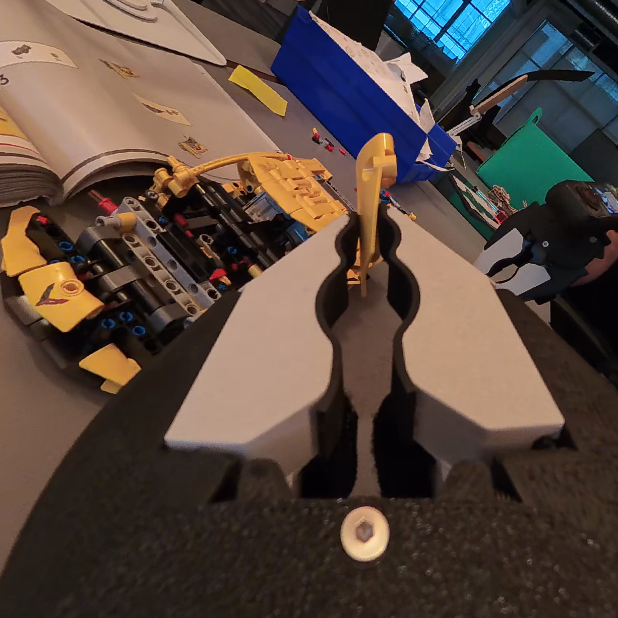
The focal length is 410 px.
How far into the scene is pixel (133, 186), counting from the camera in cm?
27.0
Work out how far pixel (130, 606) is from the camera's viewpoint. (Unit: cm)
5.3
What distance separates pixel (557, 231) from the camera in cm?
35.9
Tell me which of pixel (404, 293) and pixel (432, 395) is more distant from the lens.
pixel (404, 293)
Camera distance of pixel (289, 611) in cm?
5.0
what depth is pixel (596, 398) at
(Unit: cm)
6.6
